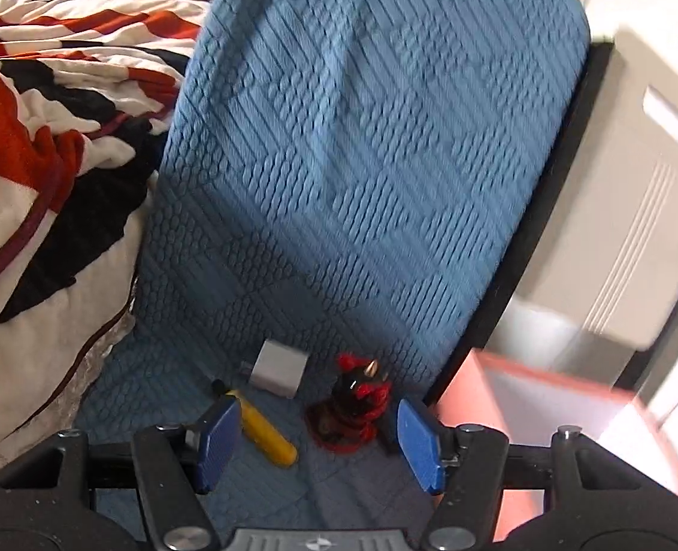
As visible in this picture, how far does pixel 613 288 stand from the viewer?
20.04 inches

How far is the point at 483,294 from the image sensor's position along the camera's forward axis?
481 millimetres

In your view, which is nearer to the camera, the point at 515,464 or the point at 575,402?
the point at 515,464

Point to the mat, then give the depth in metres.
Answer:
(352, 135), 0.408 metres

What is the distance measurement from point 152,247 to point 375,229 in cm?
22.4

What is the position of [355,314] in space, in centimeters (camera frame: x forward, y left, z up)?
(47.0, -1.7, -4.1)

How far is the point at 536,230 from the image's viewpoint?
45.6 cm

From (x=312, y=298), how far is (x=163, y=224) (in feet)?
0.56

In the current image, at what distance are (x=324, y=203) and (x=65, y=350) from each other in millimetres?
268

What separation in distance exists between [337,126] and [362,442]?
1.046 ft

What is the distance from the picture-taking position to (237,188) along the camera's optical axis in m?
0.42

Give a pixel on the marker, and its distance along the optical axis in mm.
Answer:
(265, 432), 401 mm

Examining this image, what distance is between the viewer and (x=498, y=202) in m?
0.44

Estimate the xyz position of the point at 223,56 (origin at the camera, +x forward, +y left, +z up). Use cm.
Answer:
(36.5, 10.3, 20.2)

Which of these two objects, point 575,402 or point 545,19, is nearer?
point 545,19

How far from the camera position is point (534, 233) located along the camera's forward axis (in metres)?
0.46

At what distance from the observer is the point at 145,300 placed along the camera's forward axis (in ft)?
1.44

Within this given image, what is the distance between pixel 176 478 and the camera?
2.87 inches
